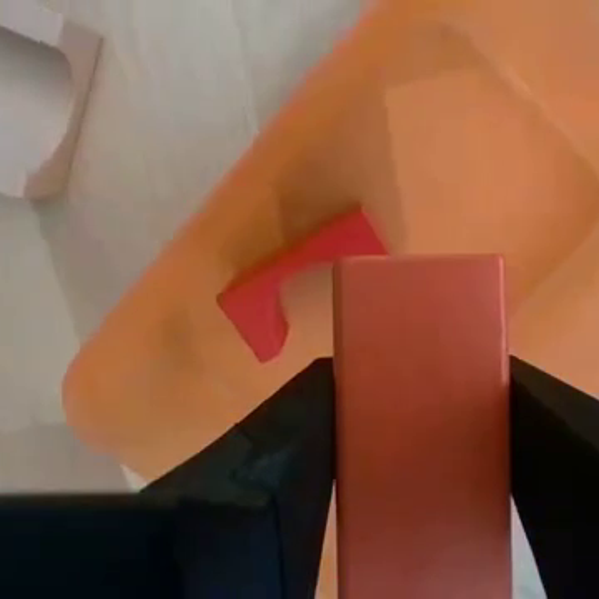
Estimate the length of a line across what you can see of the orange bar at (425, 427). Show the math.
Actual size ≈ 2.9 cm
Endpoints: (336, 429), (506, 427)
Size in pixels = √((506 - 336)² + (429 - 427)²) = 170 px
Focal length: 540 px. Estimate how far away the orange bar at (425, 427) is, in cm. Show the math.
Depth = focal length · actual size / size in pixels = 540 · 2.9 / 170 = 9.2 cm
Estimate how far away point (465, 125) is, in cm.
20.7
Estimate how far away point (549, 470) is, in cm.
7.9
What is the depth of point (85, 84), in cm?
19.4
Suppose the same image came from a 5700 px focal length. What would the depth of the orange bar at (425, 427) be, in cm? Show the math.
Depth = focal length · actual size / size in pixels = 5700 · 2.9 / 170 = 97.2 cm
